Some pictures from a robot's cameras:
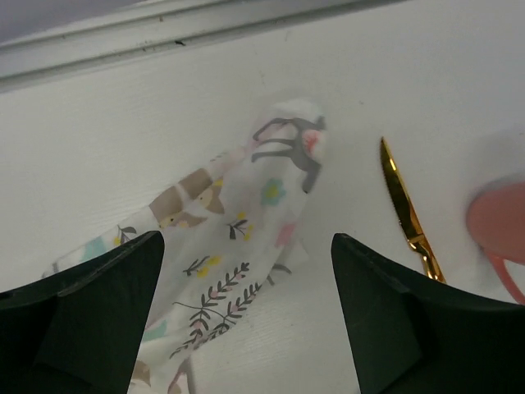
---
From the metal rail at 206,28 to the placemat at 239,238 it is 20.8 centimeters.
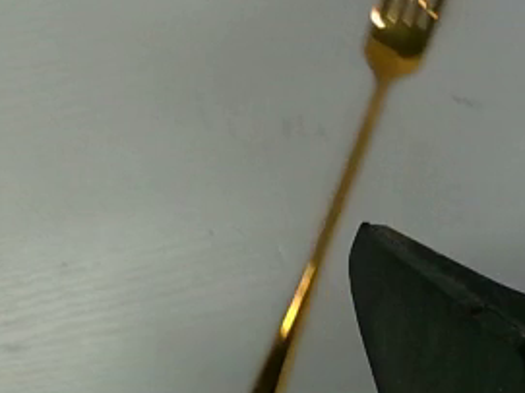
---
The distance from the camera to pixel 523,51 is 31.1 centimeters.
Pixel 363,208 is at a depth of 30.3 centimeters.
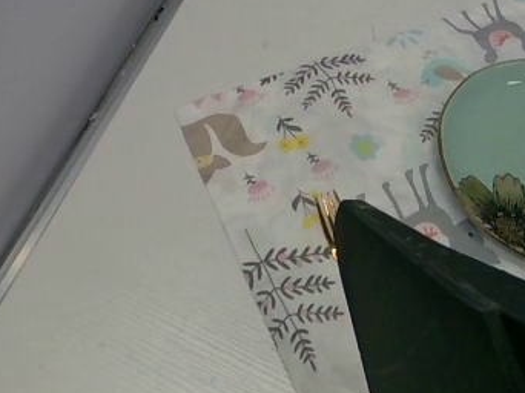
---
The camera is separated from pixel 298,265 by 49.4 centimeters.
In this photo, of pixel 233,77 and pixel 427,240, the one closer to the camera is pixel 427,240.
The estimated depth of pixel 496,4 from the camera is 61.7 centimeters.
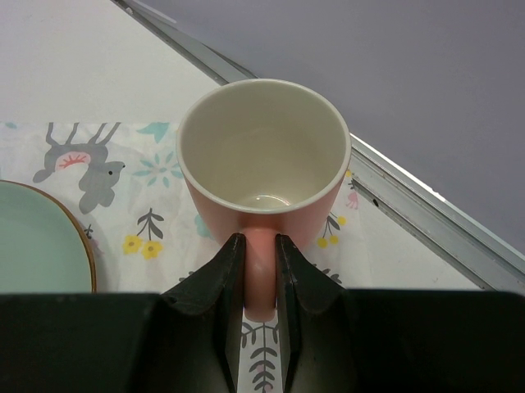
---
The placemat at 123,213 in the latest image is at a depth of 24.2 centimeters.
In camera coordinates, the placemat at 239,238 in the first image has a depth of 30.7 centimeters.
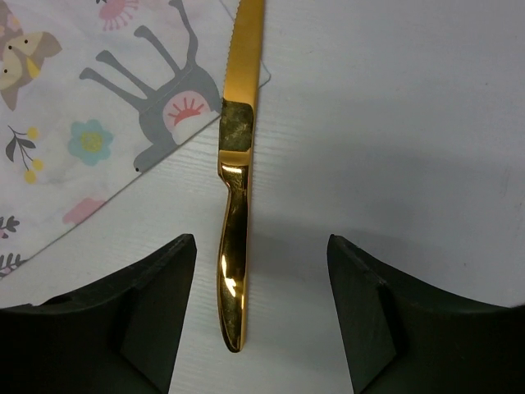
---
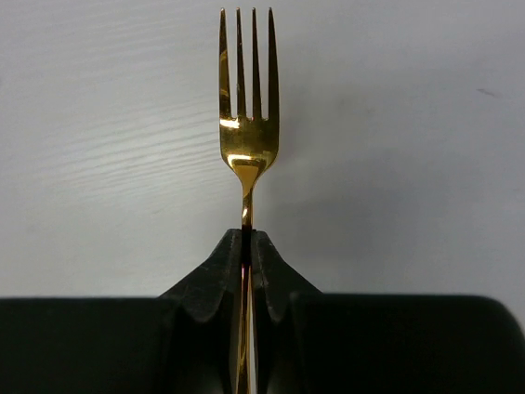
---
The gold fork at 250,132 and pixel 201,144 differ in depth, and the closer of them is the gold fork at 250,132.
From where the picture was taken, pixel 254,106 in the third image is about 55.2 centimeters away.
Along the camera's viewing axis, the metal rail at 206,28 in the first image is 31.3 centimeters out.
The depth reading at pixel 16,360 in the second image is 29.4 centimeters.
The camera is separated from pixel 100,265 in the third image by 48.5 centimeters.
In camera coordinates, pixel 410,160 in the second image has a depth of 30.5 centimeters.
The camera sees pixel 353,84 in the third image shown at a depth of 56.8 centimeters.
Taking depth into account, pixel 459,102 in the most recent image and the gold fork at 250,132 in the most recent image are 10.4 centimeters apart.
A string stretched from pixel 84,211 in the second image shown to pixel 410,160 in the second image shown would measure 12.8 centimeters.
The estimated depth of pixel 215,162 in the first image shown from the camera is 30.7 centimeters.
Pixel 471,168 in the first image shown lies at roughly 33.2 centimeters from the camera.
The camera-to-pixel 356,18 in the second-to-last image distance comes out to 16.9 centimeters.
